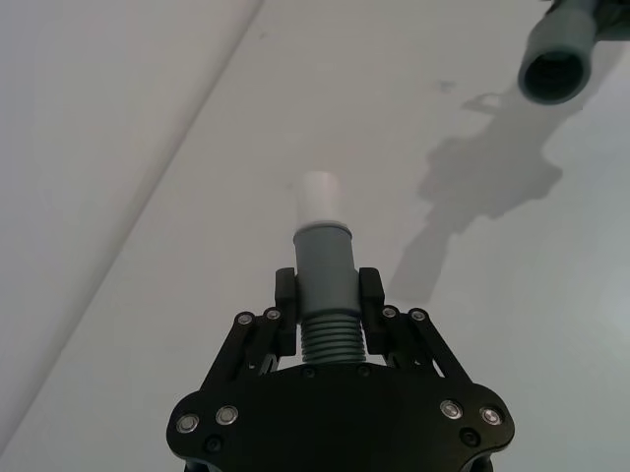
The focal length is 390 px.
**Find the distance between the spot at pixel (202, 23) and the camera. (Unit: mm) No need to be exact.**
545 mm

**Report the depth value at the spot at pixel (611, 105). (Unit: mm) No need to be exact.**
350 mm

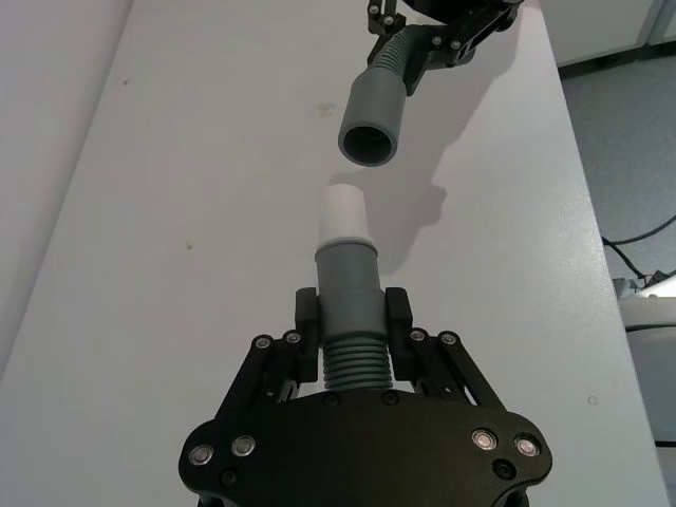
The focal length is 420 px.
**Find the distance between the spot at pixel (456, 300) and the camera. (Unit: mm) No need to be exact.**
311 mm

**Report the depth value at the spot at pixel (69, 56). (Unit: mm) No need to be exact.**
526 mm

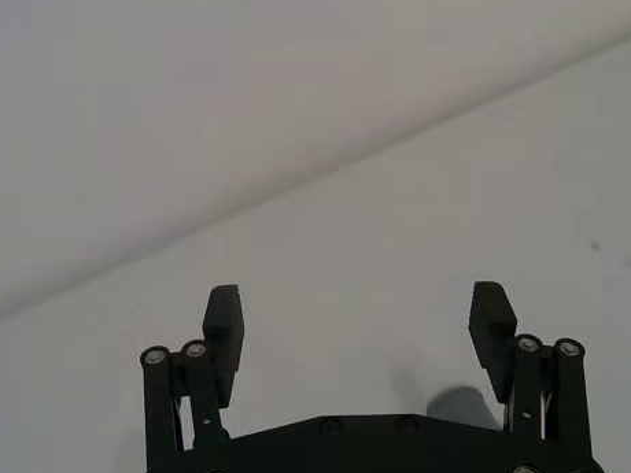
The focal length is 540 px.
**Find the distance between the spot at pixel (199, 165) and the camera. (Unit: mm) No need to be exact.**
384 mm

**Report the depth value at the spot at pixel (126, 17). (Unit: mm) No need to be exact.**
311 mm

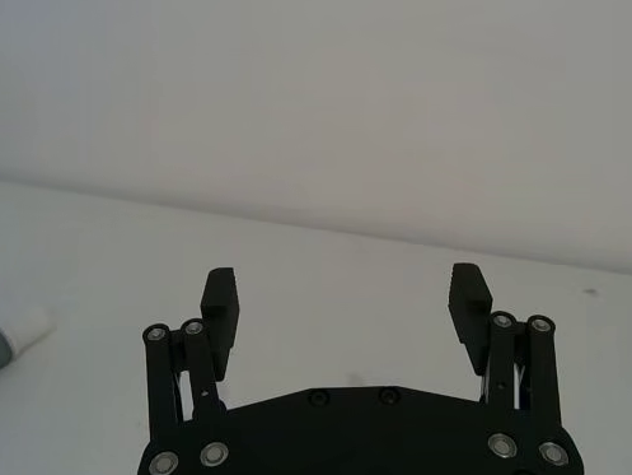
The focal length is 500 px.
**Find the distance between the spot at pixel (290, 158) and the camera. (Unit: mm) No need to be exact.**
470 mm

**Report the depth value at the spot at pixel (127, 153). (Unit: mm) No need to be exact.**
510 mm

